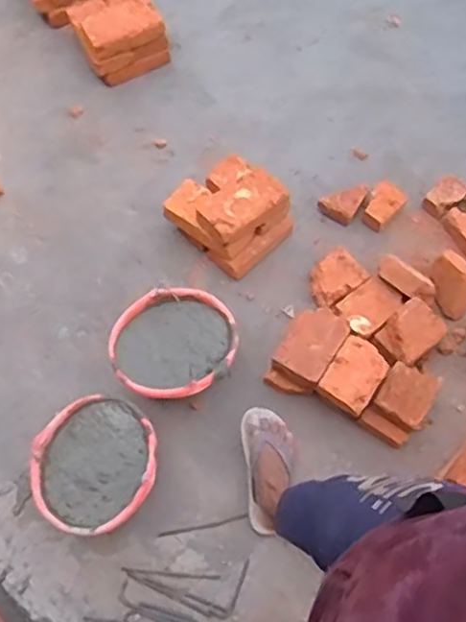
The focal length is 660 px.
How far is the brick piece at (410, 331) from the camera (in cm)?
145.8
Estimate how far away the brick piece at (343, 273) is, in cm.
154.3
